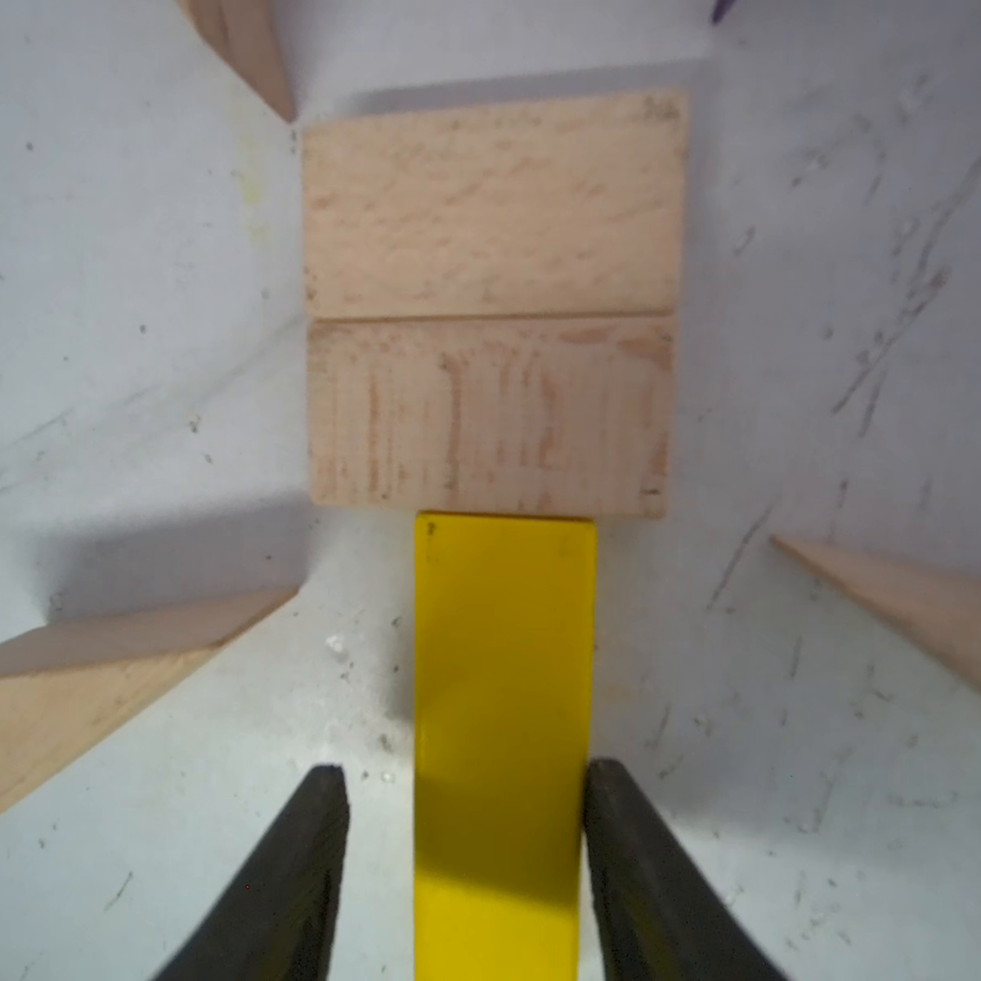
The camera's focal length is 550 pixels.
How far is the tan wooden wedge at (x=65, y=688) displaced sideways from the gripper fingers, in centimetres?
6.6 cm left, roughly.
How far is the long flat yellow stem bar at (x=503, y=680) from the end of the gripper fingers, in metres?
I estimate 0.022 m.
